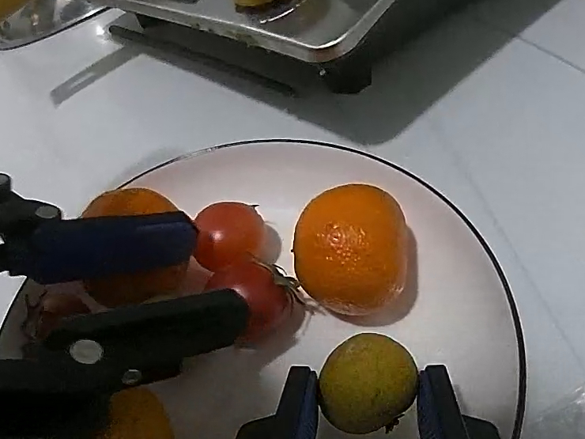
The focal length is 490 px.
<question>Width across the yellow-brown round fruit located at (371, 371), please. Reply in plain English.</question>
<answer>It's about 24 mm across.</answer>
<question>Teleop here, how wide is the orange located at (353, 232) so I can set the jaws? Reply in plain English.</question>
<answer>34 mm or so.</answer>
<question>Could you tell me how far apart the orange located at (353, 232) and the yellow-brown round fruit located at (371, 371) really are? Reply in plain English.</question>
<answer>43 mm</answer>
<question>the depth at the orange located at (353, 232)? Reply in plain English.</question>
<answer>140 mm or so.</answer>
